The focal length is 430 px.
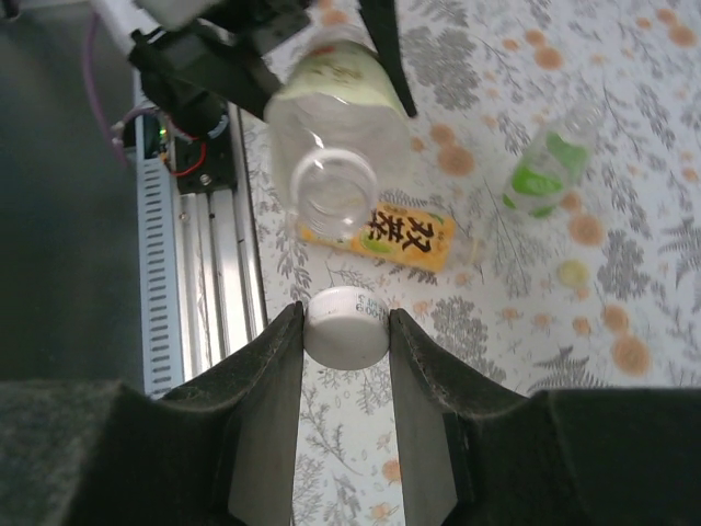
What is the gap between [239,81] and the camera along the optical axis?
0.22 metres

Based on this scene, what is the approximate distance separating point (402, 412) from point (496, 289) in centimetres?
39.5

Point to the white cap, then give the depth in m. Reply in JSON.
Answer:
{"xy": [346, 326], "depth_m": 0.138}

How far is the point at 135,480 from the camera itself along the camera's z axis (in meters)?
0.04

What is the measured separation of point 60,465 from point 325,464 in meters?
0.42

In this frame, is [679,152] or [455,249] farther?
[679,152]

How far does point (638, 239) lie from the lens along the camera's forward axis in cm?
49.9

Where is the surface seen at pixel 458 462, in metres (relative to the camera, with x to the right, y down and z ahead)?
(0.014, 0.027, 0.057)

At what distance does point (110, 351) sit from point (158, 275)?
93 millimetres

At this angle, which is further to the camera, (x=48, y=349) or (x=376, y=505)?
(x=48, y=349)

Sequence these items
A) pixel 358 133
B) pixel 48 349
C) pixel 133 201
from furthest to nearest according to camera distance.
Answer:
pixel 133 201 → pixel 48 349 → pixel 358 133

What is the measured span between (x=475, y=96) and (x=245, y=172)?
1.042 feet

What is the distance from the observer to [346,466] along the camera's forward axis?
16.31 inches

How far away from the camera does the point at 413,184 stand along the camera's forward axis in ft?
1.72

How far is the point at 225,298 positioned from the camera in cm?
47.4

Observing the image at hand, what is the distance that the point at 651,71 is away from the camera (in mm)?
587

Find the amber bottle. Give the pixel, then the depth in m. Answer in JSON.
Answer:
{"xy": [379, 236], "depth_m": 0.438}

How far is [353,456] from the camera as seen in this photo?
0.42 meters

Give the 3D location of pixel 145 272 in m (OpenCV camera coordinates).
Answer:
(-0.234, 0.012, 0.484)
